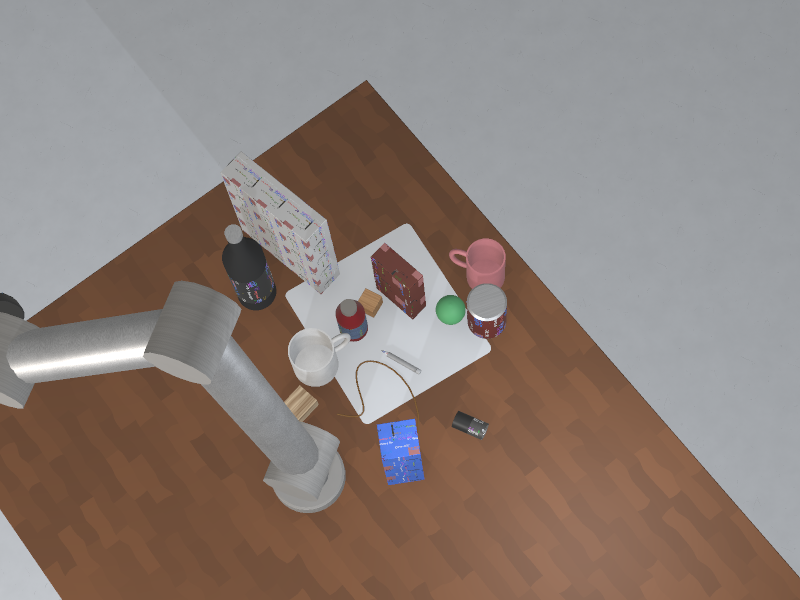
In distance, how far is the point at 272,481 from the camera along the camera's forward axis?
271.4 cm

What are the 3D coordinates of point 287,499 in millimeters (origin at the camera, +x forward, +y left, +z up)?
(2817, 204, -362)

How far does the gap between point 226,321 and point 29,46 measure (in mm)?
2255

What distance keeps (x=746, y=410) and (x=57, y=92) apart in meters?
1.958

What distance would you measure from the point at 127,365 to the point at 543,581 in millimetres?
952

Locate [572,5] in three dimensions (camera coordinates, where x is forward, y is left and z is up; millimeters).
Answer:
(4123, -458, 781)

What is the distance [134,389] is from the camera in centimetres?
294.0

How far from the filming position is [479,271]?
298.1cm

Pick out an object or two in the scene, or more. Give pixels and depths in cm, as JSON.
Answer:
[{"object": "bottle", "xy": [248, 270], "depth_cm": 280.0}]

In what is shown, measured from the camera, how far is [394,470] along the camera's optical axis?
2754 mm

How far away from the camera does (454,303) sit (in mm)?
2906

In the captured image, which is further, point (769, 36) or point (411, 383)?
point (769, 36)

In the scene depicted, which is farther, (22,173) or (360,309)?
(22,173)

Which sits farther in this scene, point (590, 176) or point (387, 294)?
point (590, 176)

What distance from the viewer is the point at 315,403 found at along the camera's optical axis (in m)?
2.889

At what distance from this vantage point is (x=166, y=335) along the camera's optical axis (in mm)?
2135

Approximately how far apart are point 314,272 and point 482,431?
426mm

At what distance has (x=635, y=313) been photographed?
3.820m
